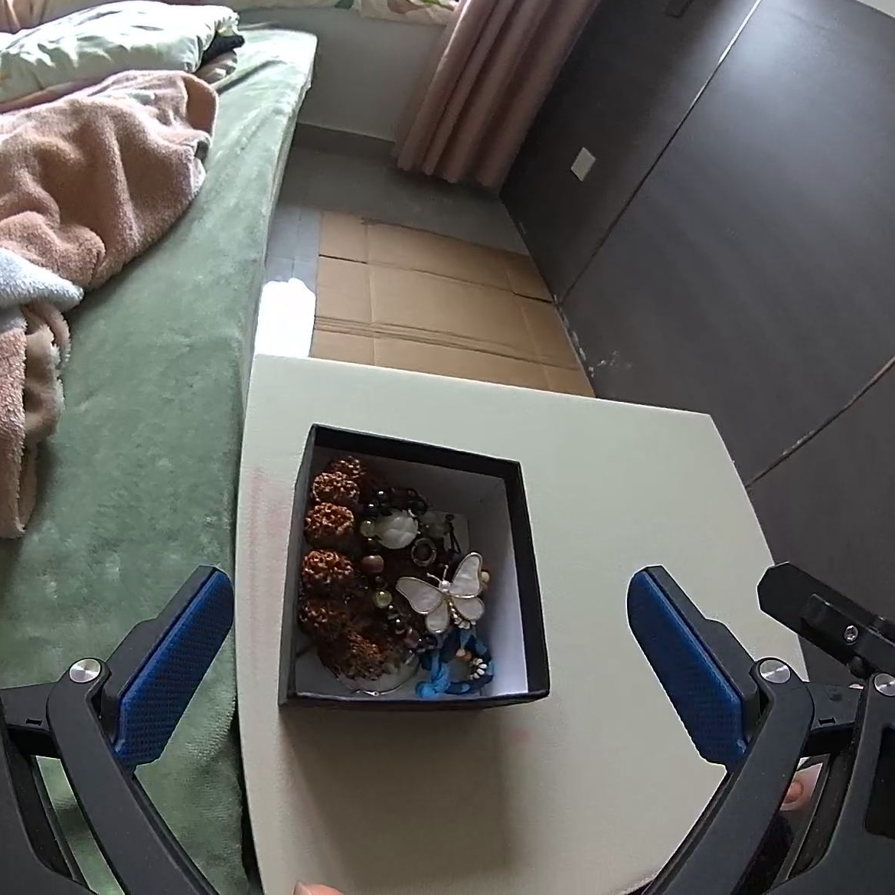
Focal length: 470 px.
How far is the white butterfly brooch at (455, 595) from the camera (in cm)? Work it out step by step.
Physical size ~ 3.2 cm
Opposite edges: (414, 610), (482, 586)
Apparent size = sqrt((482 - 414)**2 + (610 - 586)**2) = 72 px
Depth = focal length * physical size / apparent size = 470 * 3.2 / 72 = 20.9 cm
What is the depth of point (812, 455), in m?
0.570
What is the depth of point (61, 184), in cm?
23.2
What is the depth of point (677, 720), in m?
0.230
